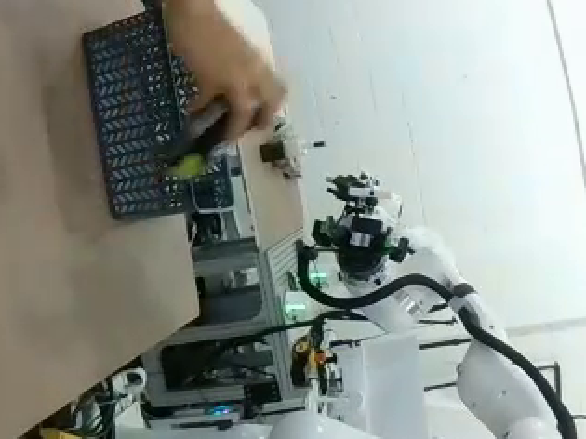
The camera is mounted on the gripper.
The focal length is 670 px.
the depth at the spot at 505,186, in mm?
Approximately 4256 mm.
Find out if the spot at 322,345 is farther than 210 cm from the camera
Yes.
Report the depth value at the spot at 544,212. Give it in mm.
Approximately 4187 mm.
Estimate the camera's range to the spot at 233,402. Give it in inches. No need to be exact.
Approximately 117 in.
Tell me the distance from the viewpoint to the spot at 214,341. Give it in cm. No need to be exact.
Approximately 297 cm.
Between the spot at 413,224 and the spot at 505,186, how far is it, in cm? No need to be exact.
Approximately 65 cm.
